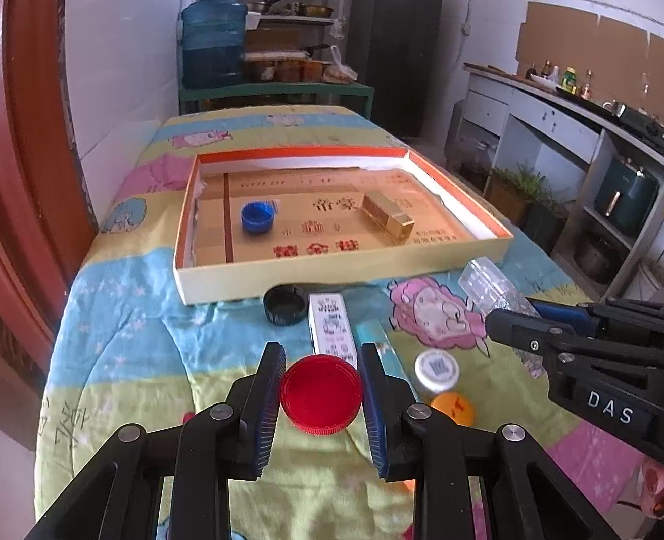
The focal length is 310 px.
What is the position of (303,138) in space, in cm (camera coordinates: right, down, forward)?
(-4.9, -23.2, 51.6)

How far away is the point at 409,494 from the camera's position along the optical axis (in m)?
0.125

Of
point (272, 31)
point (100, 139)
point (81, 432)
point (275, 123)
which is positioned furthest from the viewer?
point (272, 31)

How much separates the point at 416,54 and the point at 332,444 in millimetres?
2527

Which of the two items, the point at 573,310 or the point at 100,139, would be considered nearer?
the point at 573,310

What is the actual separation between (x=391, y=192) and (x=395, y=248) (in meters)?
0.160

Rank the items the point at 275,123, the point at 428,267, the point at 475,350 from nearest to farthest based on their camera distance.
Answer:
the point at 475,350, the point at 428,267, the point at 275,123

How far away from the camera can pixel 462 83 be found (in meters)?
1.912

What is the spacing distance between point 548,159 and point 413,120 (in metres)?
1.267

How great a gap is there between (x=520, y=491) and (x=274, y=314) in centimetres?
17.4

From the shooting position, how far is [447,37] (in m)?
1.841

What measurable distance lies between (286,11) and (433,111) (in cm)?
141.0

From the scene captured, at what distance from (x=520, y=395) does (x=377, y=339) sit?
0.110 m

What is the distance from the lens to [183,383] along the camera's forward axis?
158mm

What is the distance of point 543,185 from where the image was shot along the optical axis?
1197 mm

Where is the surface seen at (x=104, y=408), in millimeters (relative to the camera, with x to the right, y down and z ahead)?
(-132, 81, 133)

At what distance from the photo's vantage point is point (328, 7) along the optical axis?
1.633m

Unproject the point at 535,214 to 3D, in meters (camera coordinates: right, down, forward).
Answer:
(0.908, -0.248, 1.160)

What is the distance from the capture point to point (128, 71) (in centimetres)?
34.4

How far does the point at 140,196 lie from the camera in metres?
0.314

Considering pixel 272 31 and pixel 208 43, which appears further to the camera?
pixel 272 31

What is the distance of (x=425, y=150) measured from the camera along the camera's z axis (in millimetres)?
2235

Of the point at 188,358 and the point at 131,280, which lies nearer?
the point at 188,358
